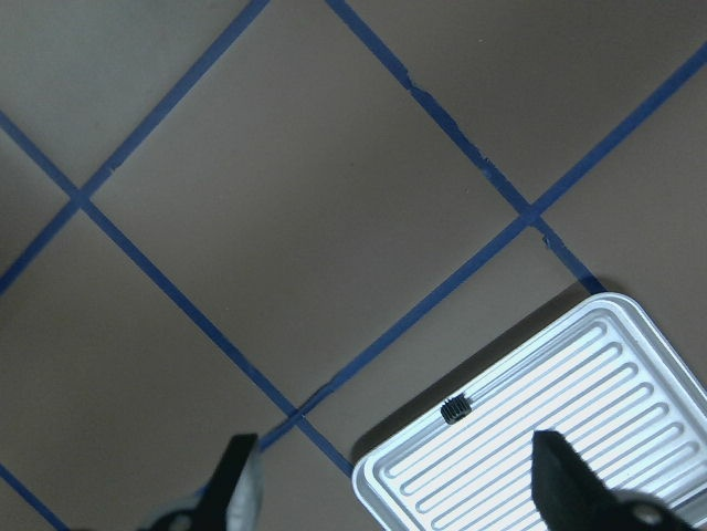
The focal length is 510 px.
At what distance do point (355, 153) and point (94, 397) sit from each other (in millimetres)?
297

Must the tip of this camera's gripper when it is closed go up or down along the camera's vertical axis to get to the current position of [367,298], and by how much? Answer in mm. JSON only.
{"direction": "up", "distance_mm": 33}

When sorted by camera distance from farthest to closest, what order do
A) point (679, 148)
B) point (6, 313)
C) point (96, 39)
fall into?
1. point (6, 313)
2. point (96, 39)
3. point (679, 148)

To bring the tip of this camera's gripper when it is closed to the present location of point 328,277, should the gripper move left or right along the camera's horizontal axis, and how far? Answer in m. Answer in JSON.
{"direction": "left", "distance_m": 0.032}

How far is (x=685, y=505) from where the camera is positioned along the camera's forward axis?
394 mm

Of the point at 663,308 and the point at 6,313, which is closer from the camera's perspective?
the point at 663,308

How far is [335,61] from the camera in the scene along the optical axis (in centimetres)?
36.4

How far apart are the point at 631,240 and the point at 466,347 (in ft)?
0.459

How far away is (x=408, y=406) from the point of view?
1.327ft

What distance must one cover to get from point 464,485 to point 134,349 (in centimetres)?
28.8

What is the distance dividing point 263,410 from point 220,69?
265mm

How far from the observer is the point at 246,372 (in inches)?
16.23

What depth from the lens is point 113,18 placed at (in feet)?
1.228

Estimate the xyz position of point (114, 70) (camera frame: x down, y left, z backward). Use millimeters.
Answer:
(-145, 179, -381)

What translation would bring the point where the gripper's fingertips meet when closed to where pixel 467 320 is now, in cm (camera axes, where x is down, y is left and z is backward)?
(-1.7, -7.3, -22.7)

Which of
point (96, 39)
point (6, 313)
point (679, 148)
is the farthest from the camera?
point (6, 313)

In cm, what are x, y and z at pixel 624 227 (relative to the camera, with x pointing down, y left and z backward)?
(-2.7, -19.1, -36.4)

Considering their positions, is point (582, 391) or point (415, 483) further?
point (415, 483)

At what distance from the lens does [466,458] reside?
0.403 metres

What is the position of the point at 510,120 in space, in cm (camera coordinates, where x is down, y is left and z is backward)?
(-10.2, -10.8, -35.9)

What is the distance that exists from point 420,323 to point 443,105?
0.524 feet

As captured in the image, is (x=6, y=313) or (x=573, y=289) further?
(x=6, y=313)

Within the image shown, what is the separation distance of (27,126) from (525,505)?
0.489 m

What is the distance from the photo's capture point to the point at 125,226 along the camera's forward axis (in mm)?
402

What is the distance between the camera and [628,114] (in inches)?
13.81

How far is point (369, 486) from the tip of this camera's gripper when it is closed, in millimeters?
280

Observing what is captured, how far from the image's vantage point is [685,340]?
37.3 cm
